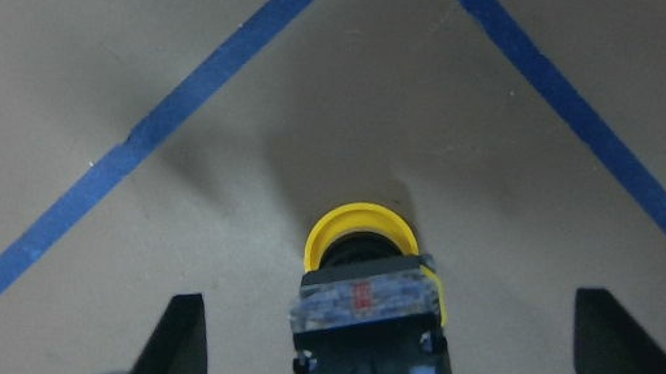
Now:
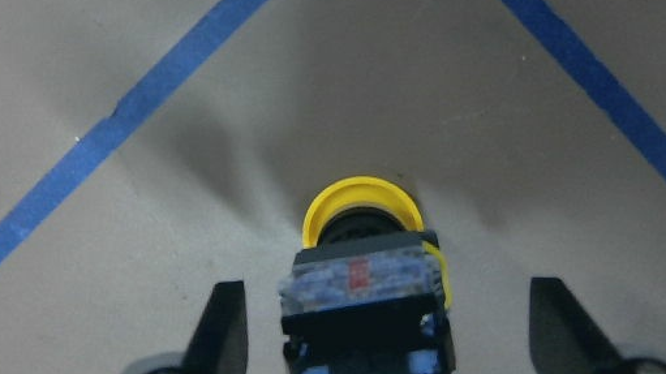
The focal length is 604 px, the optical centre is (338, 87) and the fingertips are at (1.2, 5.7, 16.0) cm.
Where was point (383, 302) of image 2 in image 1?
[386, 320]
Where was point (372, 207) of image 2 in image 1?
[370, 232]
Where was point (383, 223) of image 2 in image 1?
[382, 247]
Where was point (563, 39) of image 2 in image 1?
[549, 77]
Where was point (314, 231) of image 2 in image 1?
[316, 255]
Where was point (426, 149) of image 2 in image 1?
[422, 177]
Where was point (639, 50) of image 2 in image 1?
[617, 87]
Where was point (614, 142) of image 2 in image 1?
[596, 172]
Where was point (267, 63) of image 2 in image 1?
[274, 95]
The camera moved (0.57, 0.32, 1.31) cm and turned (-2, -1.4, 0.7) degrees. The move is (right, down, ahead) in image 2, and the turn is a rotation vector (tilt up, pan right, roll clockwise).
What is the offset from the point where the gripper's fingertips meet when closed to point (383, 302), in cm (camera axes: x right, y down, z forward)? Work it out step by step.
In image 1: (386, 320)
Lens distortion: small
Corrected for the turn = (386, 320) rotated by (2, 1.4, -0.7) degrees = (403, 296)
Shift in x = 403 - 383 = 20 px
Pixels from centre = 403 - 338 = 65 px
Depth = (focal length * move right - pixels from centre * move ahead) / shift = (604 * 0.57 - 65 * 1.31) / 20 = (344.28 - 85.15) / 20 = 259.13 / 20 = 13.0 cm
Right of the camera = (x - centre x) * depth / focal length = (383 - 338) * 13.0 / 604 = 1.0 cm
Down from the camera = (y - centre y) * depth / focal length = (302 - 87) * 13.0 / 604 = 4.6 cm
Offset = (right, down, depth) - fingertips = (1.0, 4.6, 13.0) - (1.2, 5.7, 16.0) = (-0.2, -1.1, -3.0) cm
Between the fingers? maybe
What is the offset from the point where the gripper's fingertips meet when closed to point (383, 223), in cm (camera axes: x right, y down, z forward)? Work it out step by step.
In image 1: (382, 247)
Lens distortion: small
Corrected for the turn = (382, 247) rotated by (2, 1.4, -0.7) degrees = (398, 224)
Shift in x = 398 - 383 = 15 px
Pixels from centre = 398 - 338 = 60 px
Depth = (focal length * move right - pixels from centre * move ahead) / shift = (604 * 0.57 - 60 * 1.31) / 15 = (344.28 - 78.6) / 15 = 265.68 / 15 = 17.7 cm
Right of the camera = (x - centre x) * depth / focal length = (383 - 338) * 17.7 / 604 = 1.3 cm
Down from the camera = (y - centre y) * depth / focal length = (223 - 87) * 17.7 / 604 = 4.0 cm
Offset = (right, down, depth) - fingertips = (1.3, 4.0, 17.7) - (1.2, 5.7, 16.0) = (0.1, -1.7, 1.7) cm
Between the fingers? no
